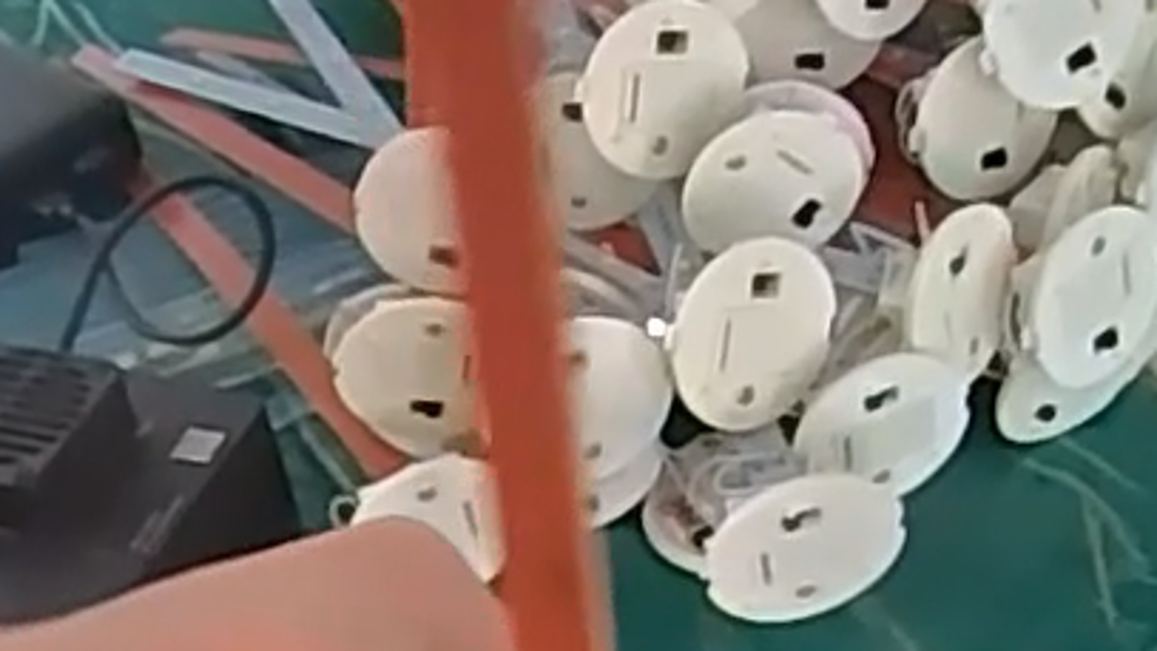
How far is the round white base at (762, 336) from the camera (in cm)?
35.3
